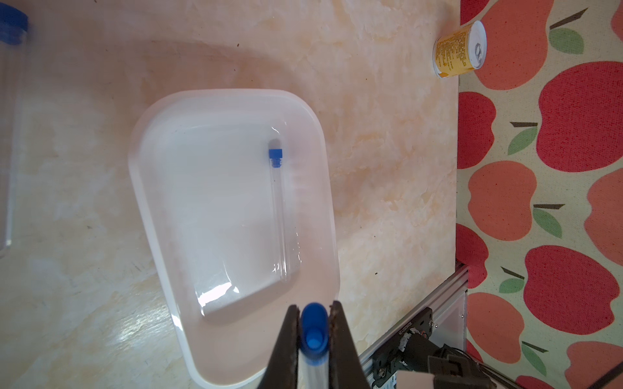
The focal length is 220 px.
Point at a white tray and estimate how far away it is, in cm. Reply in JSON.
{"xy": [141, 188], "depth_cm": 14.6}
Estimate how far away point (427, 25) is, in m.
0.415
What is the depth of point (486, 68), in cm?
52.0
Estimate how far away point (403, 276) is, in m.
0.453
